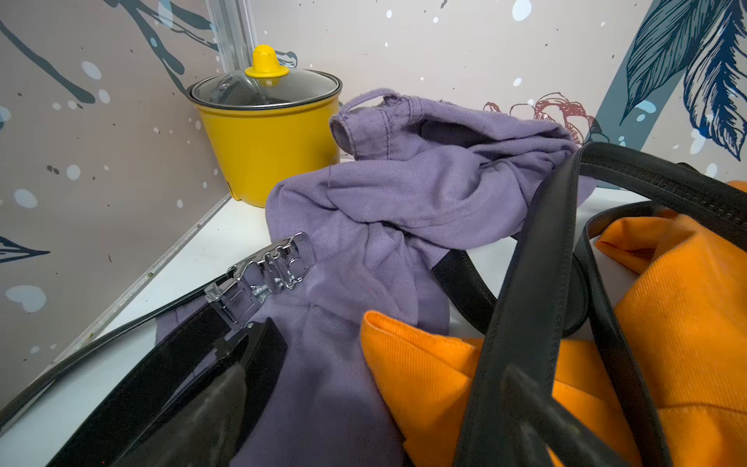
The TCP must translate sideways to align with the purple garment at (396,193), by 2 cm right.
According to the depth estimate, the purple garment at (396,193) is 22 cm from the camera.
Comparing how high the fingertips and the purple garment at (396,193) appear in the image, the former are lower.
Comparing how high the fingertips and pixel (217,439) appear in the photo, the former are higher.
